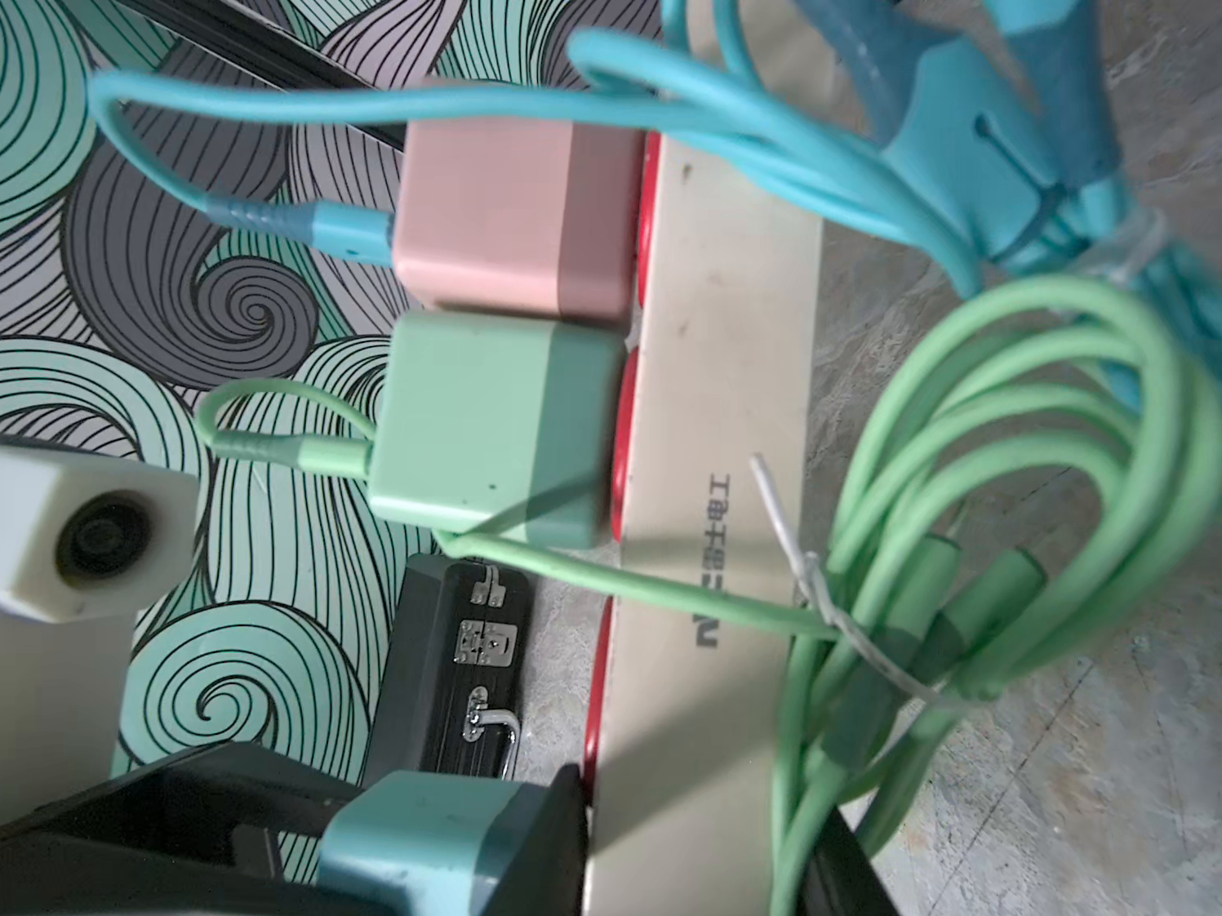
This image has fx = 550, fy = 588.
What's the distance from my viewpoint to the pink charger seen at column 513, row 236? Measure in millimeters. 88 mm
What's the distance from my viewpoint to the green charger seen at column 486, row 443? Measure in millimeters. 91 mm
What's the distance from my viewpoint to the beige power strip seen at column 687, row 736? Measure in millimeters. 78 mm
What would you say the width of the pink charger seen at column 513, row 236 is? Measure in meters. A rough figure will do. 0.04 m
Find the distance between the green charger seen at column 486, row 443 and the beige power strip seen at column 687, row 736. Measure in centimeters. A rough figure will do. 5 cm
